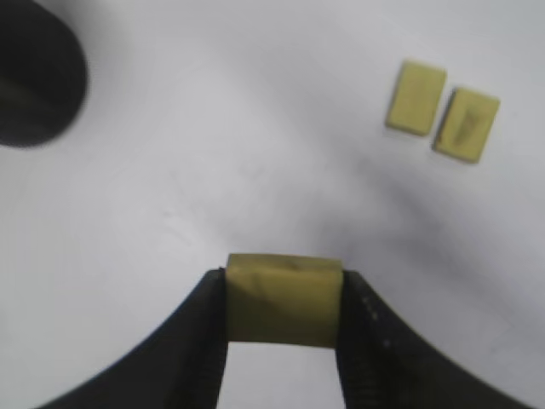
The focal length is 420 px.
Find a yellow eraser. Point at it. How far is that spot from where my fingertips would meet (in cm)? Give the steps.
Where the fingertips would meet: pixel (282, 312), depth ≈ 12.0 cm
Yellow eraser: pixel (284, 297), depth ≈ 10.8 cm
Ahead = object depth - fingertip depth = 10.8 - 12.0 = -1.2 cm
Right of the fingertips ≈ 0.0 cm
Down from the fingertips ≈ -0.7 cm
Distance = √(ahead² + right² + down²) = √((-1.2)² + 0.0² + (-0.7)²) = 1.4 cm
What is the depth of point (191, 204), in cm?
24.2
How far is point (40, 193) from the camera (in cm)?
25.4
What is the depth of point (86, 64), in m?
0.25
